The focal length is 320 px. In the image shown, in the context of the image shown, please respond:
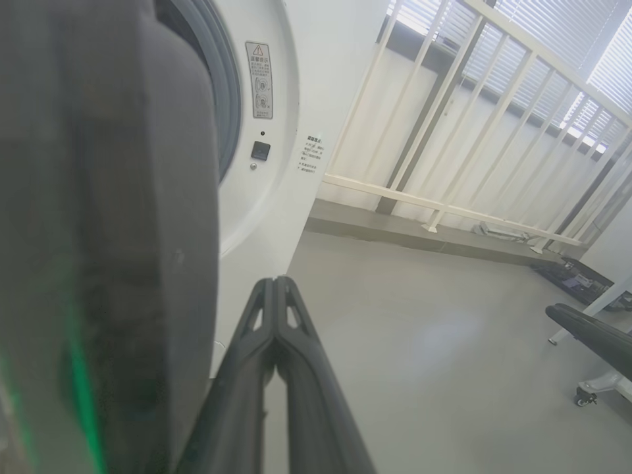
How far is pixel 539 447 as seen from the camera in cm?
78.5

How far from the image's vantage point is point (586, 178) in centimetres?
165.6

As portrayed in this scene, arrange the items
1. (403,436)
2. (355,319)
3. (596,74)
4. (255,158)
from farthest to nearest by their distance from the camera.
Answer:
(596,74) → (355,319) → (403,436) → (255,158)

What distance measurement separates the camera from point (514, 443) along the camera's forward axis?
76.5 cm

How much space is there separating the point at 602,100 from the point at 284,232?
5.349 ft

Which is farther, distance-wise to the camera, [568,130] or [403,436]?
[568,130]

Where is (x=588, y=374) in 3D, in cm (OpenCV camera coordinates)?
(92.1, 46.5, 116.5)

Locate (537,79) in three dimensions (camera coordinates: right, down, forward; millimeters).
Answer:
(857, -610, 1303)

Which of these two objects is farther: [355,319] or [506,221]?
[506,221]

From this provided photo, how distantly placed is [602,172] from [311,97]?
1.902m

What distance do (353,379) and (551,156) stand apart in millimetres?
1409

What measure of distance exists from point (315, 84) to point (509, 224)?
1596 millimetres

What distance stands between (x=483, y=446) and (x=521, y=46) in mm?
1297

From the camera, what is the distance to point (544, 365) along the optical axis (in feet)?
3.644

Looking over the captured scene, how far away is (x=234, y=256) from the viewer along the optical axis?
443 millimetres

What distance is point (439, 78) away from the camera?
1244 mm

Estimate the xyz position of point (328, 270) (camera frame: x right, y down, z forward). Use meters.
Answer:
(0.043, 0.118, 1.158)

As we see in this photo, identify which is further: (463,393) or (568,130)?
(568,130)

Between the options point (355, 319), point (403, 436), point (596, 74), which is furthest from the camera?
point (596, 74)

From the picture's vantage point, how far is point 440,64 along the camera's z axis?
121.3 centimetres

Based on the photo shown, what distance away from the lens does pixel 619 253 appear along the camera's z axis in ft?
5.804

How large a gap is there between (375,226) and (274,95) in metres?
1.234

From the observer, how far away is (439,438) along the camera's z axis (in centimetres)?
69.8
